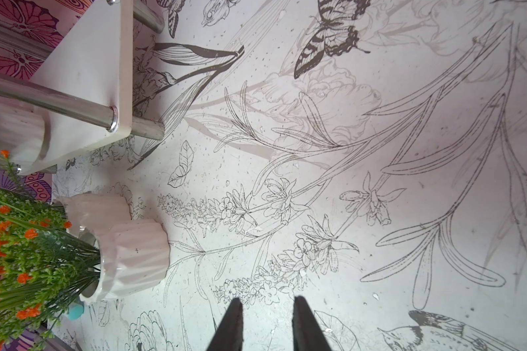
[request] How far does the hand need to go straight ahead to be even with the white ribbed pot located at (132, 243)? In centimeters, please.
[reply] Still 15.0 cm.
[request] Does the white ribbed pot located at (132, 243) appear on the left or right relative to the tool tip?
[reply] left
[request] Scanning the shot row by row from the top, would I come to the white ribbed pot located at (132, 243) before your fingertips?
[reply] Yes.
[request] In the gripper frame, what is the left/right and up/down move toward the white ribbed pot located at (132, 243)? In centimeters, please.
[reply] You'd move 16.5 cm to the left and 9.4 cm down.
